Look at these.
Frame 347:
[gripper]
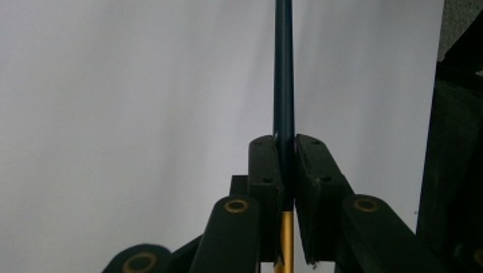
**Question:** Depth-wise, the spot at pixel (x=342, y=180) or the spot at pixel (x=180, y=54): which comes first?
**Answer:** The spot at pixel (x=342, y=180), by the look of it.

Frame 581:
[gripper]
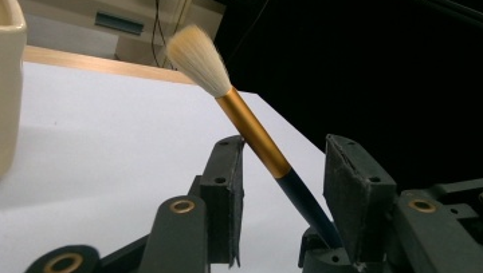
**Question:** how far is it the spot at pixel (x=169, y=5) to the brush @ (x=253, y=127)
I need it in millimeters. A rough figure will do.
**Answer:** I'd say 1549 mm.

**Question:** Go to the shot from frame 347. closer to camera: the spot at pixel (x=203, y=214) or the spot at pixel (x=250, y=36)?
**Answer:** The spot at pixel (x=203, y=214), by the look of it.

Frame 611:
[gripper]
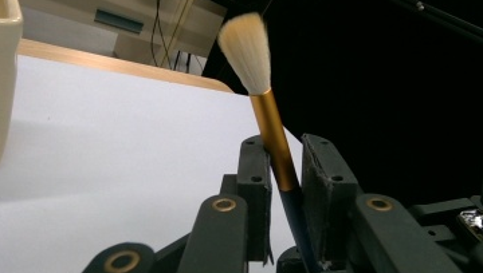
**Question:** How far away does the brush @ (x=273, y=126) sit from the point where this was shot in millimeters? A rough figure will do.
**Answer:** Maybe 93 mm.

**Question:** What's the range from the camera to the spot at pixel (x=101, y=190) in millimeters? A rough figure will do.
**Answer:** The depth is 233 mm.

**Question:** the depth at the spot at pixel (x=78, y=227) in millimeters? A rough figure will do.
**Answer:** It's about 198 mm away.

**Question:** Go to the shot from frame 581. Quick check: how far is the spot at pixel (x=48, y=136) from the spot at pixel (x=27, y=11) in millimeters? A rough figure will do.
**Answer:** Roughly 1232 mm.

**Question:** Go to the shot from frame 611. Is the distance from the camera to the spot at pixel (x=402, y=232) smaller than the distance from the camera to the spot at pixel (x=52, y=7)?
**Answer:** Yes.

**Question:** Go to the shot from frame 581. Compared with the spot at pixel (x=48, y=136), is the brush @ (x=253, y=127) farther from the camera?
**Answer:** No.

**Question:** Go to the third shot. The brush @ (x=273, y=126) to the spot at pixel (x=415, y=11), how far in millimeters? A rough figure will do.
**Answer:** approx 1116 mm

